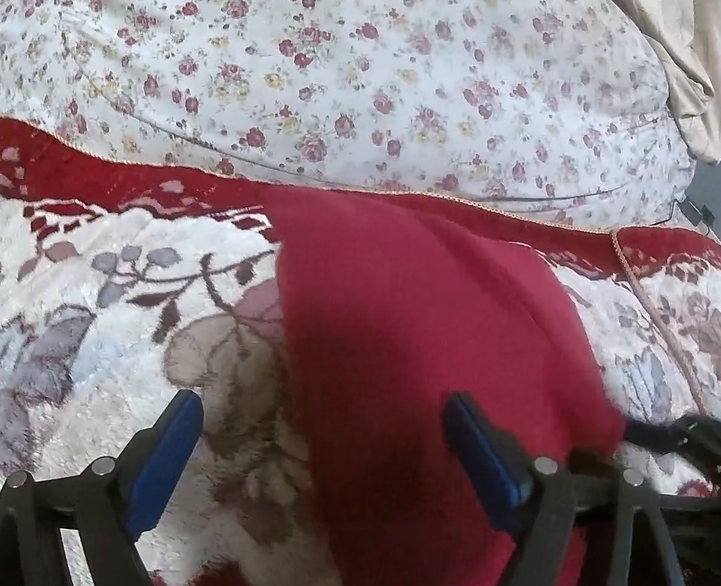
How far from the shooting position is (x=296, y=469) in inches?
5.91

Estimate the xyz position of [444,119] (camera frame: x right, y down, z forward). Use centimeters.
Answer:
(11.8, -23.4, 41.4)

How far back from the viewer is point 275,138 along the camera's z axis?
1.264 ft

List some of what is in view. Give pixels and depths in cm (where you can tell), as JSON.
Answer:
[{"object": "plush cream floral blanket", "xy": [68, 316], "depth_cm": 16.3}, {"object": "folded crimson knit garment", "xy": [413, 328]}]

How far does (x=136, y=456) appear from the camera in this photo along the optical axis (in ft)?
0.218

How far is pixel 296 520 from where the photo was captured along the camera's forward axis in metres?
0.133

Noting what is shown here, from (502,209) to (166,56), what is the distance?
0.528 metres

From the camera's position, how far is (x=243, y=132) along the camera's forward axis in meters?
0.375

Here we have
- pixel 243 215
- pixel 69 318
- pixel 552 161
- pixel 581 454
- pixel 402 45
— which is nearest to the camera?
pixel 581 454

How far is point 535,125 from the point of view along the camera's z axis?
447 mm

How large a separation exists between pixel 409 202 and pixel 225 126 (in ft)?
0.830

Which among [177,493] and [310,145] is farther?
[310,145]

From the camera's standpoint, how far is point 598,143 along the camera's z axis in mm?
484

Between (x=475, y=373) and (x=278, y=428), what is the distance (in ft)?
0.335

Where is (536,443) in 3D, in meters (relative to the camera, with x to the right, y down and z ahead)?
(0.086, 0.071, 0.137)

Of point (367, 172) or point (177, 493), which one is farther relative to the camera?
point (367, 172)

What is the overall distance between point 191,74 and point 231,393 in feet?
1.326

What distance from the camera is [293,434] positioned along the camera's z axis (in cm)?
16.1
